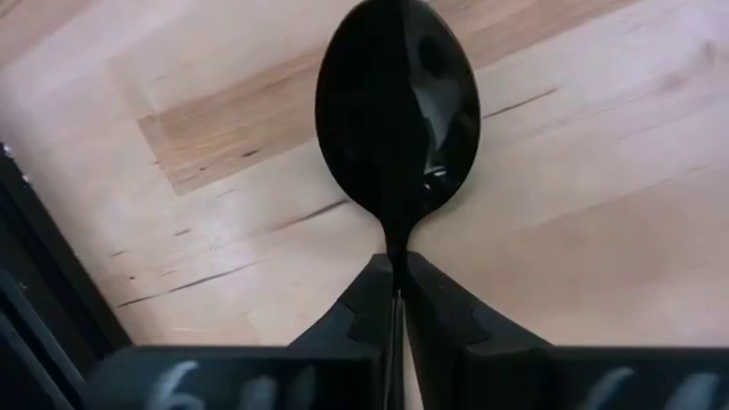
The depth of the glossy black spoon at pixel 396,114 is 3 inches.
Looking at the point at 349,310 and the point at 262,278, what sits nearer the lens is the point at 349,310.
Of the point at 160,179 and the point at 521,47, nearest the camera position is the point at 521,47.
The 3D distance between the point at 349,310 and the point at 681,216 comes to 3 inches.
The range from the camera to the point at 689,265 is 3 inches.
